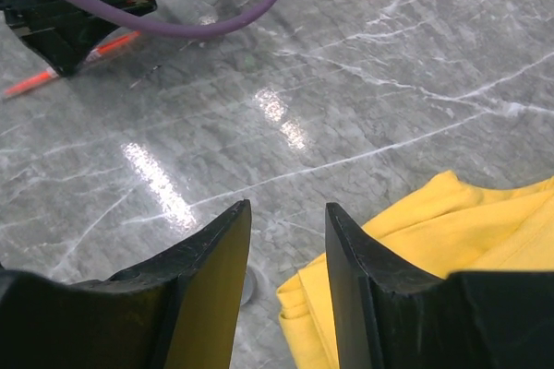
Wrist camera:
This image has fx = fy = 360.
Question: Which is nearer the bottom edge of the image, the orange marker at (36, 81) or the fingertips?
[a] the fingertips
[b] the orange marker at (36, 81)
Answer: [a]

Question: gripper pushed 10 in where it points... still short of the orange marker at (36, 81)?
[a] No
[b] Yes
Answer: [a]

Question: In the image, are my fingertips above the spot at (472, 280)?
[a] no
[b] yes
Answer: [b]

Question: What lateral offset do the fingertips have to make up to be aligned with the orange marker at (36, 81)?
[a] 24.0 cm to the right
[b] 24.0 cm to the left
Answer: [b]

